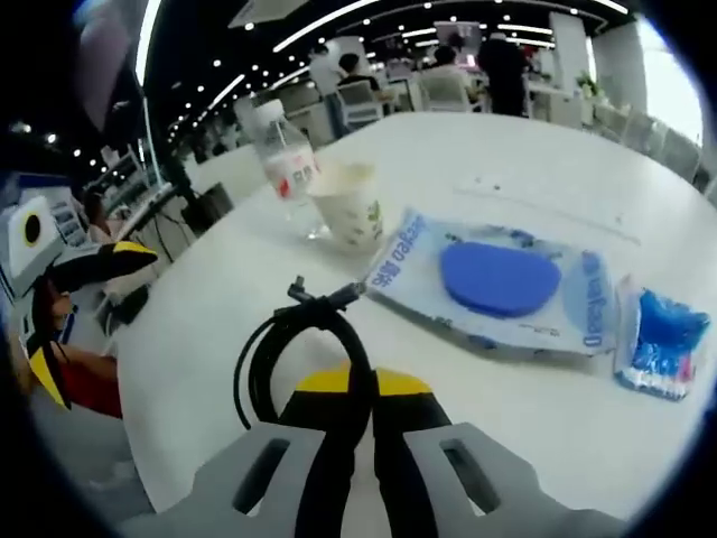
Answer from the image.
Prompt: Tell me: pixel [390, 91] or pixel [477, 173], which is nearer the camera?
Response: pixel [477, 173]

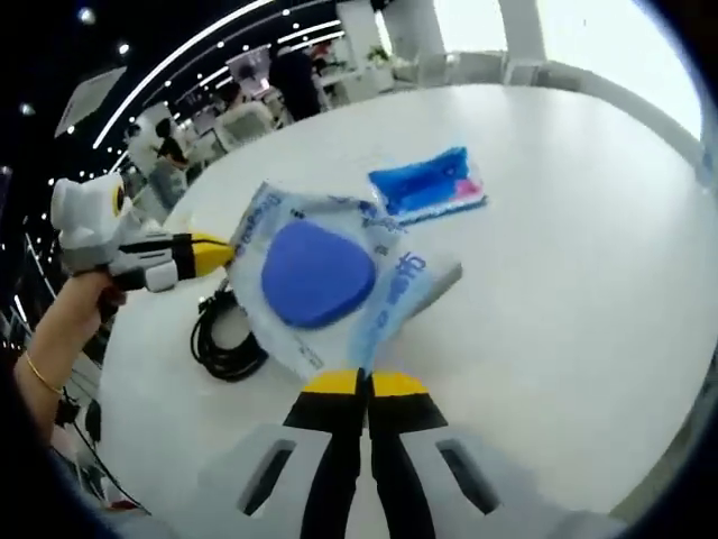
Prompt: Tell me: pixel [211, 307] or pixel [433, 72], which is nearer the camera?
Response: pixel [211, 307]

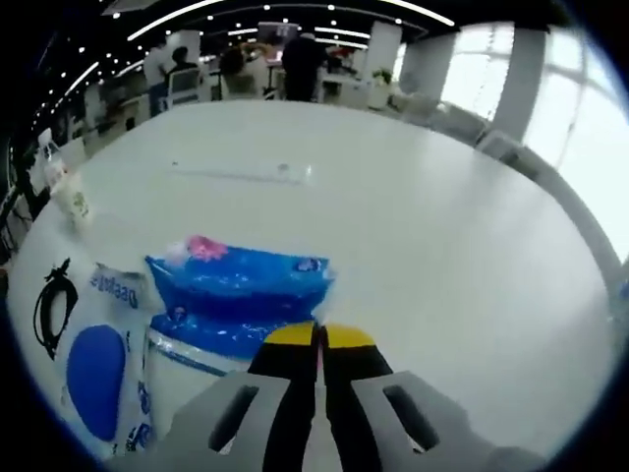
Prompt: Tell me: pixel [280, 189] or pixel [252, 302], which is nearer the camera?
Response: pixel [252, 302]

